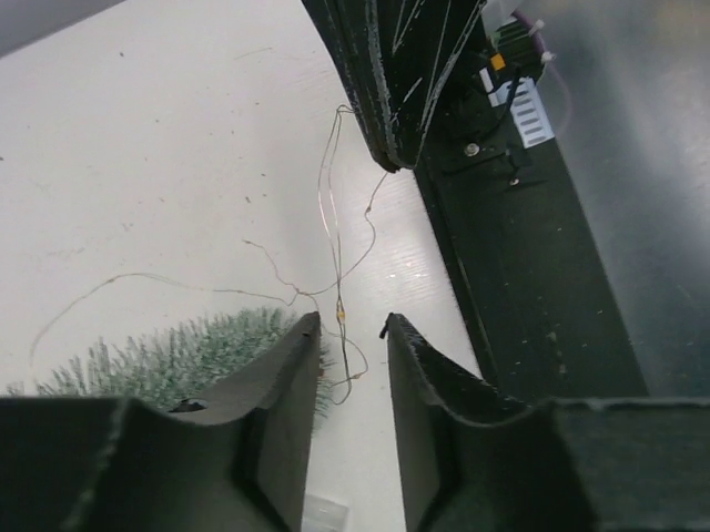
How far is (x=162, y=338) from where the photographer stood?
19.92 inches

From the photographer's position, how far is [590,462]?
0.031 metres

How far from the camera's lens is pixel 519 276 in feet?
1.451

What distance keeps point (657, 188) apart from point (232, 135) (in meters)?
0.459

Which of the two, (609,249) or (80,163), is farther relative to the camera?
(80,163)

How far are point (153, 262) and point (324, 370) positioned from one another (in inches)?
9.56

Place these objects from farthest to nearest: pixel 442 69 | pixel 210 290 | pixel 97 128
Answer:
pixel 97 128, pixel 210 290, pixel 442 69

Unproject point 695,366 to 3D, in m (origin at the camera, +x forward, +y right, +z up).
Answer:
(0.409, 0.321, -0.089)

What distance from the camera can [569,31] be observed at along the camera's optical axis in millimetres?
456

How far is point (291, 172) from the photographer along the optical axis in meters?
0.496

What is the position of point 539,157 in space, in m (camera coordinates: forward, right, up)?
(0.447, 0.188, 0.119)

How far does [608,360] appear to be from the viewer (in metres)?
0.421

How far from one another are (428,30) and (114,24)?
57.6 cm

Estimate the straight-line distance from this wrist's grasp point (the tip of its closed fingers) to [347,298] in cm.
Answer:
32.5

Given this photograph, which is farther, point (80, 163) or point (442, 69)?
point (80, 163)

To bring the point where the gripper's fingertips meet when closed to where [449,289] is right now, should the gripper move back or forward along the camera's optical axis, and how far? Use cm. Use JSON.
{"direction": "forward", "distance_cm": 30.8}

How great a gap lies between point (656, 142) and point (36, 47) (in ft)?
2.475

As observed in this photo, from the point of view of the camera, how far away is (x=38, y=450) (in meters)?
0.032

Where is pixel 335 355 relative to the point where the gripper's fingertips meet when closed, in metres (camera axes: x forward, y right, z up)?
(0.322, -0.022, -0.072)

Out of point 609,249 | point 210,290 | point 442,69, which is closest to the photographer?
point 442,69

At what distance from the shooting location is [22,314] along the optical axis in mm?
540

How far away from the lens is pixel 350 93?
156mm

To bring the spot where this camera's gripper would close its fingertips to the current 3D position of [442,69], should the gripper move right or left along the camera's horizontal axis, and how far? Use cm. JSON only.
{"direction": "right", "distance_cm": 3.2}

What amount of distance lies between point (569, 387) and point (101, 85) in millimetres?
651

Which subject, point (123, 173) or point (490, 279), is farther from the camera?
point (123, 173)

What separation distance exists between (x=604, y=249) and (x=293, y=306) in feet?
1.072

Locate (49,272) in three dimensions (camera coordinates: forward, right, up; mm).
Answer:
(538, -386, 1)
